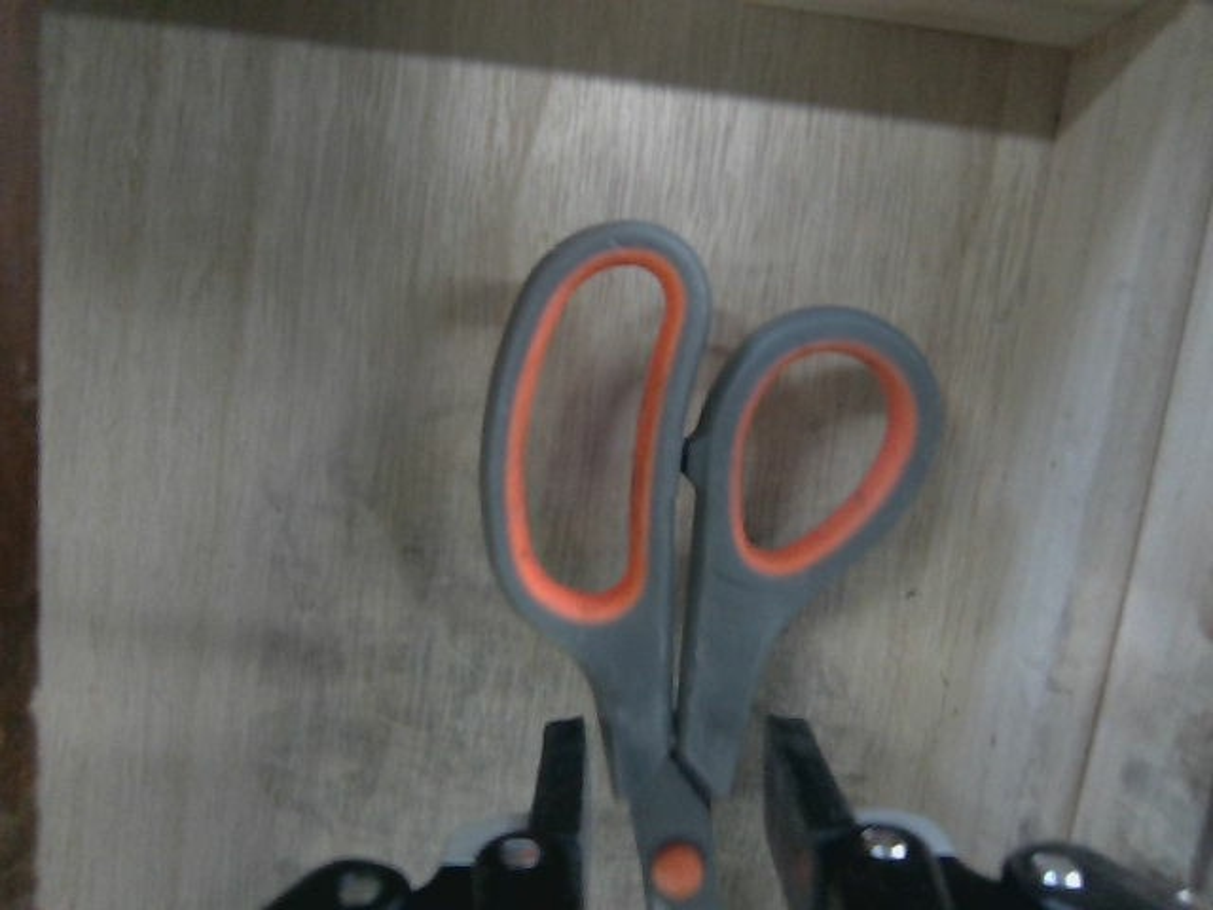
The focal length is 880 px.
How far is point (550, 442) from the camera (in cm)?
17.8
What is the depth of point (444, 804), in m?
0.19
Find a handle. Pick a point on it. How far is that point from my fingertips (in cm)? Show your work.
Where the fingertips would meet: pixel (675, 774), depth ≈ 16.0 cm
Handle: pixel (616, 626), depth ≈ 16.0 cm
Ahead = object depth - fingertip depth = 16.0 - 16.0 = 0.0 cm
Right of the fingertips ≈ -1.1 cm
Down from the fingertips ≈ -2.7 cm
Total distance = √(ahead² + right² + down²) = √(0.0² + (-1.1)² + (-2.7)²) = 2.9 cm
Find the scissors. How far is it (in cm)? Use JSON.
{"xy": [671, 753], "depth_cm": 16.5}
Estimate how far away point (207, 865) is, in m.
0.19
